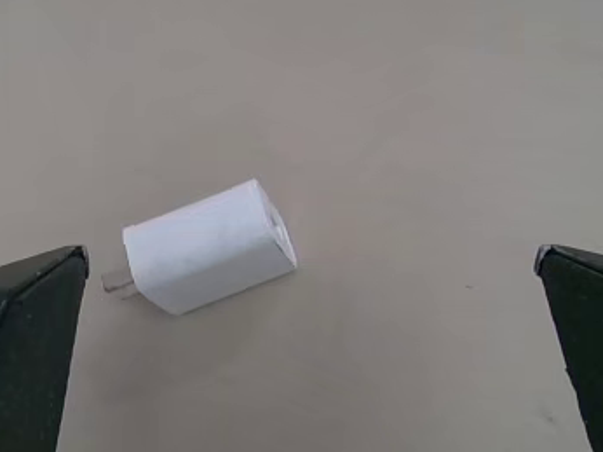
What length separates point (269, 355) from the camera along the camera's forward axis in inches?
8.14

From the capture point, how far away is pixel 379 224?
0.219m

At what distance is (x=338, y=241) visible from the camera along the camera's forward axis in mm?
218

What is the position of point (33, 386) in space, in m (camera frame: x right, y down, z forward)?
(-0.031, 0.019, 0.078)

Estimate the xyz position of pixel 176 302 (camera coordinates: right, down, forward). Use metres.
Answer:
(-0.038, 0.023, 0.205)

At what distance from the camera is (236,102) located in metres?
0.250

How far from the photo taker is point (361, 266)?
0.700 feet

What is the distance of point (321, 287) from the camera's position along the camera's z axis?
21.3 cm

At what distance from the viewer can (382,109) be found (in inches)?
9.26

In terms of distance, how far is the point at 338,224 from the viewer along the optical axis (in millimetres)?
221

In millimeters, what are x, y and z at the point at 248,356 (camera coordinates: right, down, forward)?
(-16, 39, 208)

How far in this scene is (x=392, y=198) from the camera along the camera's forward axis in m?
0.222
